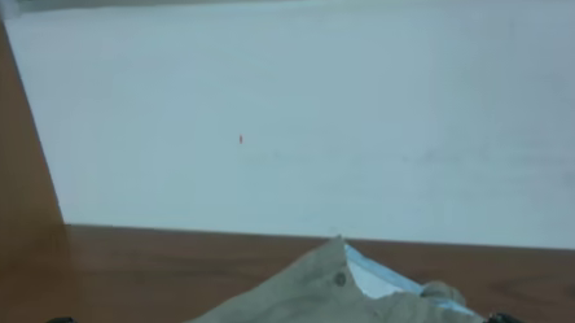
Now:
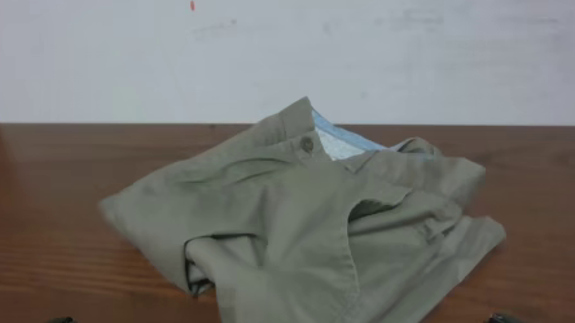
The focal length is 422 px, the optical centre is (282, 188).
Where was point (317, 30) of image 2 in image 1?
[350, 162]
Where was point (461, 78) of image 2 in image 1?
[480, 205]
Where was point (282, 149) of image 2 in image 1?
[319, 286]
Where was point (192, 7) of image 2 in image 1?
[240, 140]
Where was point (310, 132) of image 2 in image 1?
[343, 268]
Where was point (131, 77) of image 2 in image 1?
[184, 192]
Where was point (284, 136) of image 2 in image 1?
[320, 272]
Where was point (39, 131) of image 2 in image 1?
[101, 235]
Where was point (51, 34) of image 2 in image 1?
[118, 156]
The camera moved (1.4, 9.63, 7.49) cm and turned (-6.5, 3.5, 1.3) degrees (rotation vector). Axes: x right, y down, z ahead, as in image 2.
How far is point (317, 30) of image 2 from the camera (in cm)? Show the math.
Same point in image 1: (350, 162)
Lens distortion: small
With the camera's turn undone = (350, 162) rotated by (6.5, -3.5, -1.3) degrees = (323, 113)
Shift in y = 113 - 30 = 83 px
Pixels from centre = 113 - 188 = -75 px
Depth = (focal length · move down - pixels from centre · move ahead) / shift = (422 · 9.63 - (-75) · 7.49) / 83 = (4063.86 - (-561.75)) / 83 = 4625.61 / 83 = 55.7 cm
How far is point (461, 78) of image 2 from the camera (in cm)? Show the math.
Same point in image 1: (480, 205)
Lens distortion: small
With the camera's turn undone = (480, 205) rotated by (6.5, -3.5, -1.3) degrees = (450, 153)
Shift in y = 153 - 78 = 75 px
Pixels from centre = 153 - 188 = -35 px
Depth = (focal length · move down - pixels from centre · move ahead) / shift = (422 · 9.63 - (-35) · 7.49) / 75 = (4063.86 - (-262.15)) / 75 = 4326.01 / 75 = 57.7 cm
